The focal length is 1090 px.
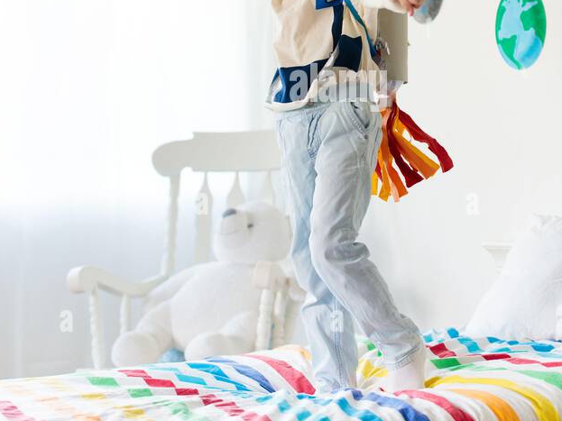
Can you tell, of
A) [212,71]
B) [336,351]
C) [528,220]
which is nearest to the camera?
[336,351]

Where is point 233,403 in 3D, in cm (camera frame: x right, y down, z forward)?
(-7, 28, 163)

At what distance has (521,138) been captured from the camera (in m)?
2.52

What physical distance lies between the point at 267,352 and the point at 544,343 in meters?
0.53

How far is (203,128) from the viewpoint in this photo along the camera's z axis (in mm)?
3561

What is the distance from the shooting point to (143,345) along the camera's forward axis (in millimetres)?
2701

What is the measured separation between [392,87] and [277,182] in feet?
5.73

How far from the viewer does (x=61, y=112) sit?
340 cm

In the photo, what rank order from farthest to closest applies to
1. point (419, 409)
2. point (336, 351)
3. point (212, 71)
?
point (212, 71), point (336, 351), point (419, 409)

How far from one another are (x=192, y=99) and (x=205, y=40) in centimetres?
20

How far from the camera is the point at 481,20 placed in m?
2.64

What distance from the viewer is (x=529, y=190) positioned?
8.22ft

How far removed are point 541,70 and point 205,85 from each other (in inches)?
55.3

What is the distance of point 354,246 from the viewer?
1781 mm

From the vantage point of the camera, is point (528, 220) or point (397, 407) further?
point (528, 220)

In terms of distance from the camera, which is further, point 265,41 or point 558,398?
point 265,41

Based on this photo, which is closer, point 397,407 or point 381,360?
point 397,407

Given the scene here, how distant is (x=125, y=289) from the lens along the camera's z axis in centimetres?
278

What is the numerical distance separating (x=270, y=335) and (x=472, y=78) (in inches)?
31.8

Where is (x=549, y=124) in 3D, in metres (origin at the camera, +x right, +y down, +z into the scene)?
(0.61, -0.19, 2.43)

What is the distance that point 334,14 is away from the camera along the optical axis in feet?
5.90

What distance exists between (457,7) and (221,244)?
87cm

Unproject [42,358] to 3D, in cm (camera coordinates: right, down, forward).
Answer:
(-72, 45, 338)
